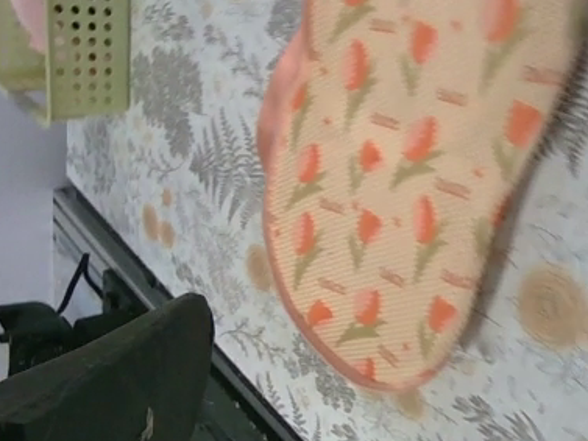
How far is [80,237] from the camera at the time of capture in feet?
3.104

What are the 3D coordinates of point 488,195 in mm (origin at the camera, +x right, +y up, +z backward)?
(98, 13, -328)

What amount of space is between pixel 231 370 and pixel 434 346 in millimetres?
337

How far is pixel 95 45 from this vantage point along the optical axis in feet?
2.342

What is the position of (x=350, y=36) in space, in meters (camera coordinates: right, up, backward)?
(0.034, 0.108, -0.397)

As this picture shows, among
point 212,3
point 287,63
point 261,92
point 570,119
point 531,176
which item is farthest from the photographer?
point 212,3

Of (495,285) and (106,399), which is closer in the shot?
(106,399)

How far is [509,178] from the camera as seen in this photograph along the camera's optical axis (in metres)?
0.319

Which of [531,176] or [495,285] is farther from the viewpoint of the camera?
[495,285]

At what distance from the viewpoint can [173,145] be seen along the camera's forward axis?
682mm

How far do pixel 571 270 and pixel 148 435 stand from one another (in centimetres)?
26.4

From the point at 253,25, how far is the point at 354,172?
18.7 cm

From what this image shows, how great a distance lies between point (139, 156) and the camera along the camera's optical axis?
2.469ft

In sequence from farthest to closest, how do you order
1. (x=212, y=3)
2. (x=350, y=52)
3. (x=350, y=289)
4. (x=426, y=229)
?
(x=212, y=3) > (x=350, y=289) > (x=350, y=52) > (x=426, y=229)

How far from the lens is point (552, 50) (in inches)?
11.24

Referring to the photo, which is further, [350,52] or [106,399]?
[350,52]

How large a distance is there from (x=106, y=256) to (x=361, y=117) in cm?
54.2

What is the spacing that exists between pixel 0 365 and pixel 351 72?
1.590 ft

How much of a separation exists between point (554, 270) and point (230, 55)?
34.1 cm

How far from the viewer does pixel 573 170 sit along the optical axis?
31.8 cm

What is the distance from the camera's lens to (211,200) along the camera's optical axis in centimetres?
63.4

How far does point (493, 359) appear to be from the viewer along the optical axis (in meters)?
0.379

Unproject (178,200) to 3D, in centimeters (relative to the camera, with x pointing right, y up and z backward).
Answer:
(-11.0, 2.0, -69.2)
